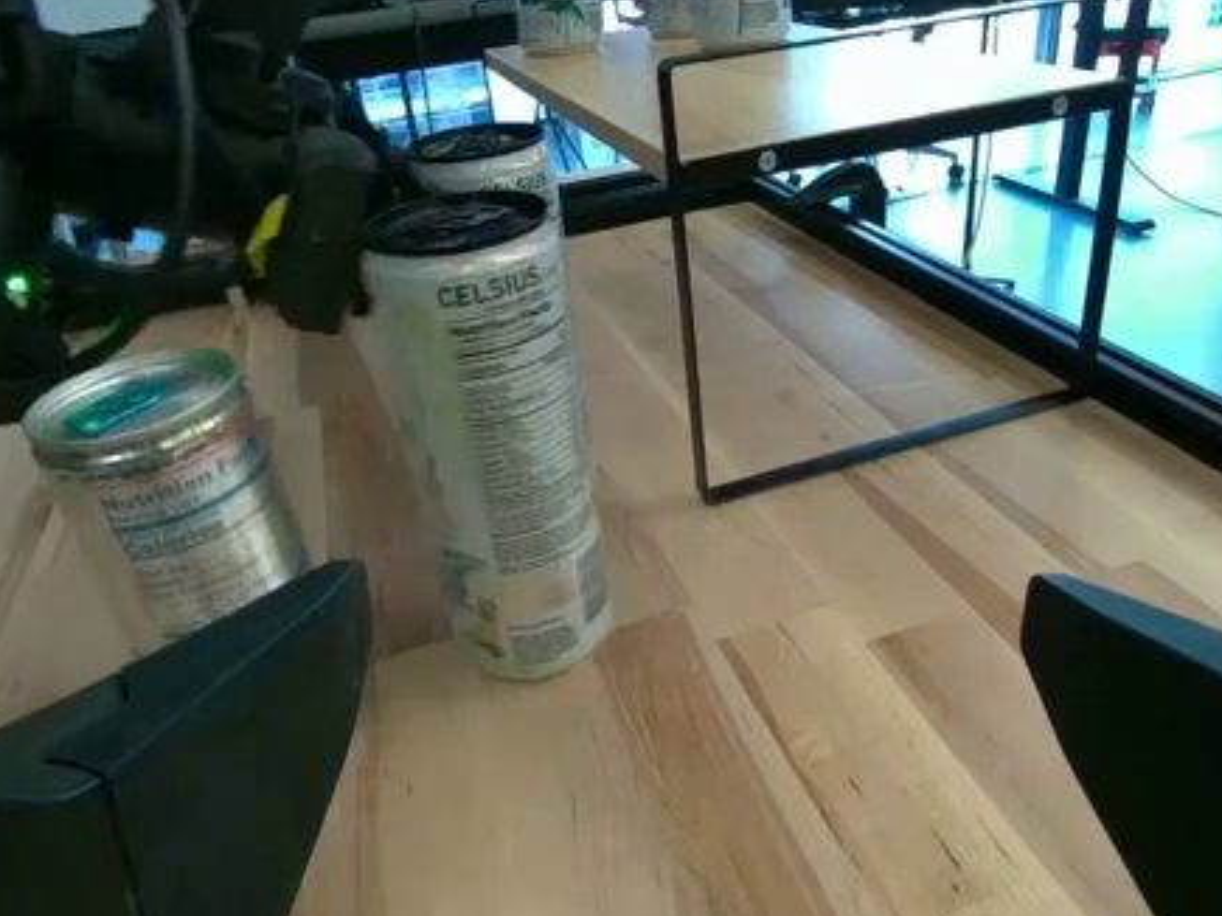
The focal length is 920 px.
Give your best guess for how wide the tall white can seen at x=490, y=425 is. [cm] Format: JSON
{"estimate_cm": 5.3}
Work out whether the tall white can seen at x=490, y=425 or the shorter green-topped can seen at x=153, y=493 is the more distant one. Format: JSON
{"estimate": "tall white can"}
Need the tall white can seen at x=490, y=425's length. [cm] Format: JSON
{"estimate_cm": 15.9}
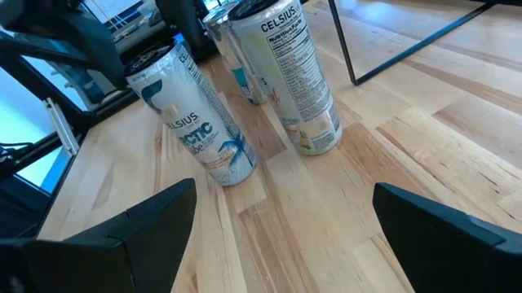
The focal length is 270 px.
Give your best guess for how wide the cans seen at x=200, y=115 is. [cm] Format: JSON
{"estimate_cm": 5.4}
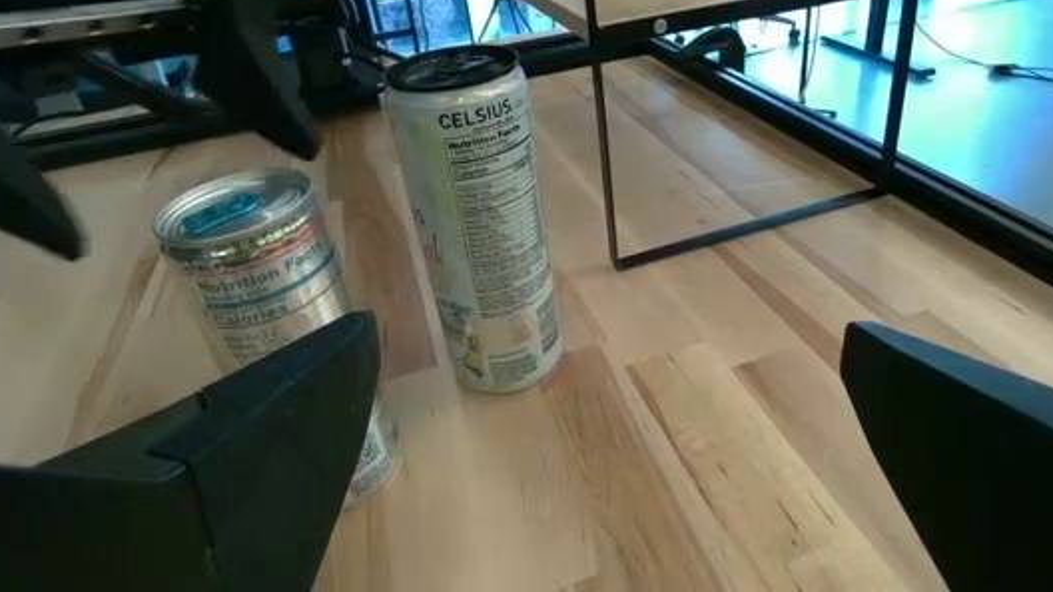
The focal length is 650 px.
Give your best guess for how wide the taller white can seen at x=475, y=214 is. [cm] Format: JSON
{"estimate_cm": 5.3}
